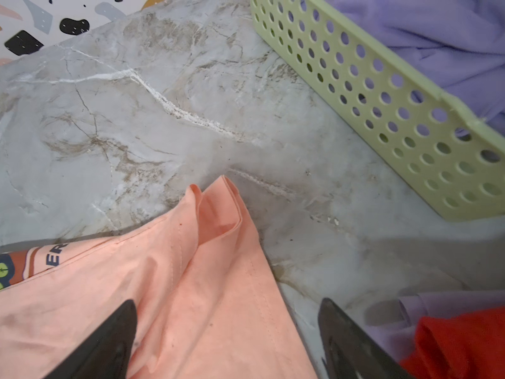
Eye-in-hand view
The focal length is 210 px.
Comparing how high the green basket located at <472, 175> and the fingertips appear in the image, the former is higher.
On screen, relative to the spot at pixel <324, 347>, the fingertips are higher.
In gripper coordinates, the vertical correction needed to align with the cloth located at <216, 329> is 3 inches down.
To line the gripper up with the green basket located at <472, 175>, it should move 5 inches right and 2 inches up.
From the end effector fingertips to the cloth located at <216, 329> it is 4 inches.
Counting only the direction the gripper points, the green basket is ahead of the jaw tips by 2 inches.
